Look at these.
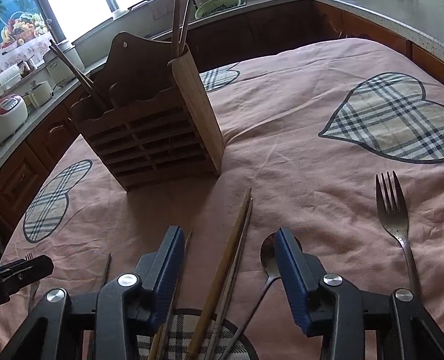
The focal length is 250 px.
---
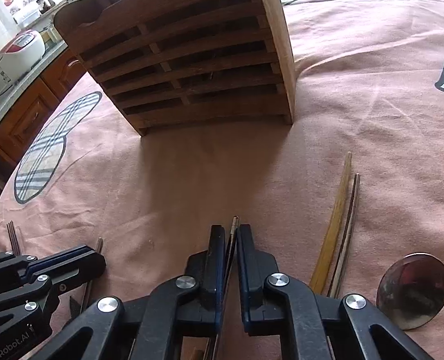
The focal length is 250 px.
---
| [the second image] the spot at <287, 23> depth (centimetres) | 25.7 |
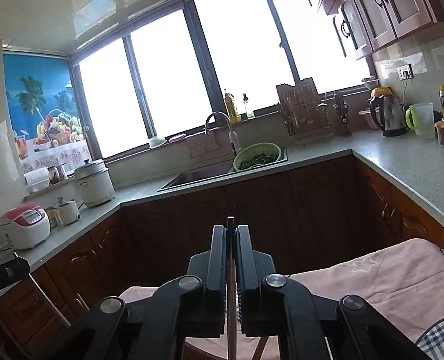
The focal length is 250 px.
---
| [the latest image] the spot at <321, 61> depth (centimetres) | 173.8 |
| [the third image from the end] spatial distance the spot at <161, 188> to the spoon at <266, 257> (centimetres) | 16.9 |
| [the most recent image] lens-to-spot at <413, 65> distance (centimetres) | 106.3 |
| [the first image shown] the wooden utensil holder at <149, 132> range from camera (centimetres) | 26.2 |
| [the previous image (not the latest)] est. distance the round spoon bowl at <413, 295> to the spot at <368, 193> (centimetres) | 6.1 |
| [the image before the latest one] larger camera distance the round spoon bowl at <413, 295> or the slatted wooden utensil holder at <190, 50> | slatted wooden utensil holder |
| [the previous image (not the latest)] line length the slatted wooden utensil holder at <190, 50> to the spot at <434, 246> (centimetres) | 17.6 |
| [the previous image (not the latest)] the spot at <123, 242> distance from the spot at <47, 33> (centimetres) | 156.3 |
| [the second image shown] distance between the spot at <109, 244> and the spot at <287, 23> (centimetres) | 30.1 |
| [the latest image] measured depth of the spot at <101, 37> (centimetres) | 197.3 |
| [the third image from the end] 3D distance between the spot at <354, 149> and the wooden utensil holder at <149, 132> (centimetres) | 22.4 |
